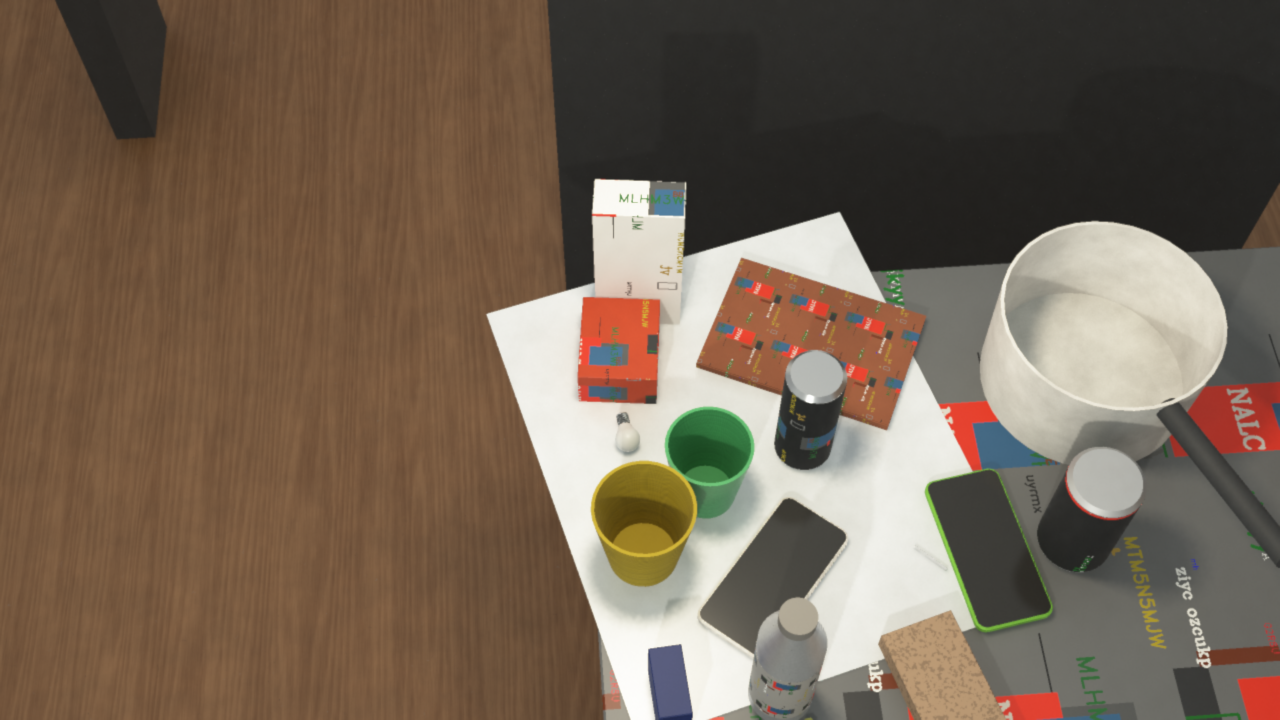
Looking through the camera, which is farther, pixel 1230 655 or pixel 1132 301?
pixel 1132 301

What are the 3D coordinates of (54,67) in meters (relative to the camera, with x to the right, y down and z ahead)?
(-1.076, -0.537, 2.893)

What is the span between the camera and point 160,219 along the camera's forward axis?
2718 mm

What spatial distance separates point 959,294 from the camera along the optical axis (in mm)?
1551

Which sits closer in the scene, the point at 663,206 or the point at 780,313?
the point at 663,206

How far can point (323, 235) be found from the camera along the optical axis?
270.2 centimetres

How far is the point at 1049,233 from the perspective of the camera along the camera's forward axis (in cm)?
144.8

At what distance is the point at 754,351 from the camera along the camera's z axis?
1.504 meters

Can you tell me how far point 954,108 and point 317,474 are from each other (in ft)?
3.808

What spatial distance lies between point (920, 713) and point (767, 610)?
0.513 ft

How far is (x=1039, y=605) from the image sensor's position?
1374 mm

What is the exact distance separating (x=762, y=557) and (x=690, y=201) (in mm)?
719

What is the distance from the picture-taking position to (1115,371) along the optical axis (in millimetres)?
1502

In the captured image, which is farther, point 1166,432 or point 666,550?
point 1166,432

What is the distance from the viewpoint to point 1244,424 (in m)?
1.478

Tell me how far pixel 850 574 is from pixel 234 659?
1229 mm

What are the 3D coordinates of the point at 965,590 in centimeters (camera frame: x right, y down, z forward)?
(28.5, 20.2, 138.1)
